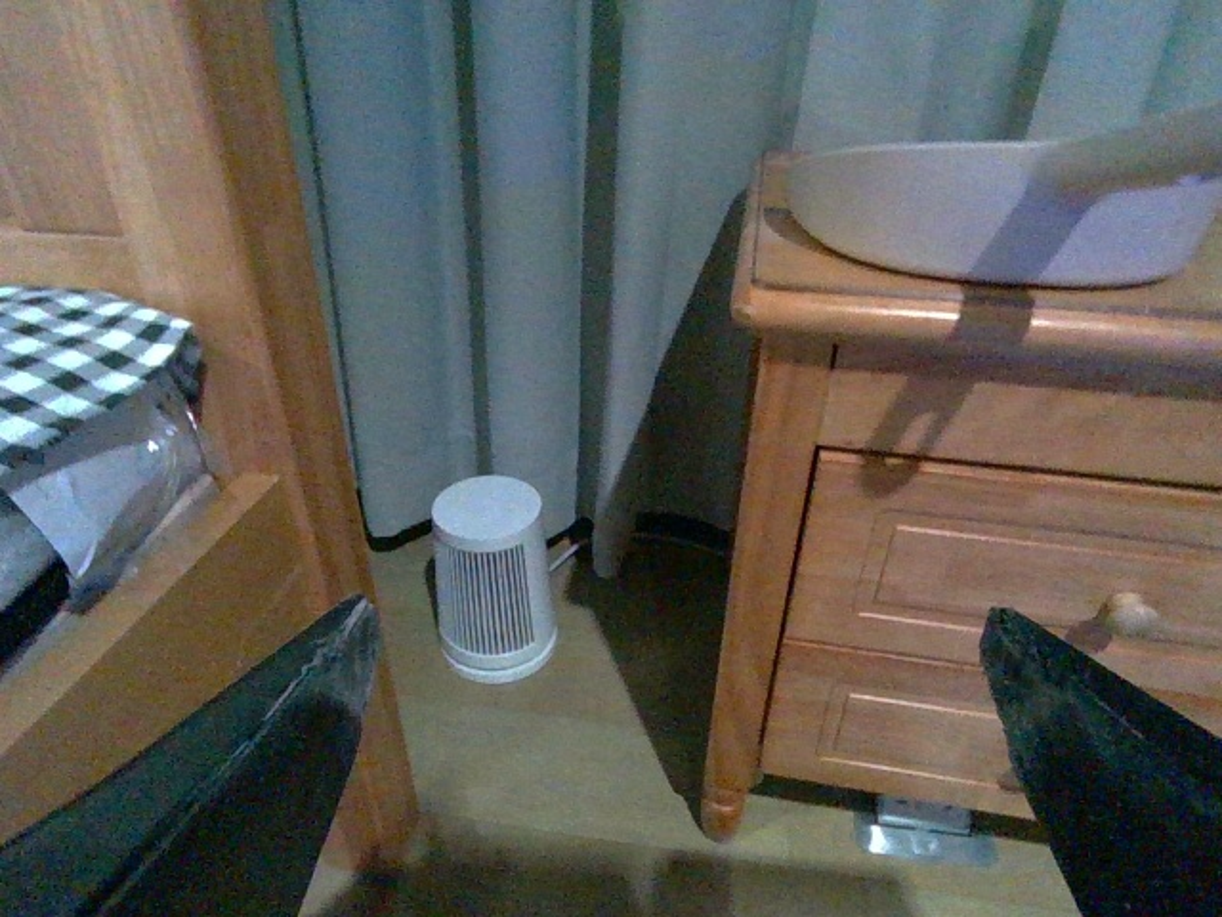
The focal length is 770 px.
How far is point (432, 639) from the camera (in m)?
0.871
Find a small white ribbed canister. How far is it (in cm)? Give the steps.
Pixel: (495, 581)
Endpoints: (478, 476), (504, 682)
Apparent span = sqrt((504 - 478)**2 + (682 - 476)**2) = 208 px
Actual span ~ 22.5 cm
Depth = focal length * actual span / apparent span = 770 * 22.5 / 208 = 83.3 cm
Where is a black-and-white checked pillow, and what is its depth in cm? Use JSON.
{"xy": [86, 356], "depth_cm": 32.2}
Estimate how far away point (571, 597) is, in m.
0.942
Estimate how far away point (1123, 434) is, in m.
0.402
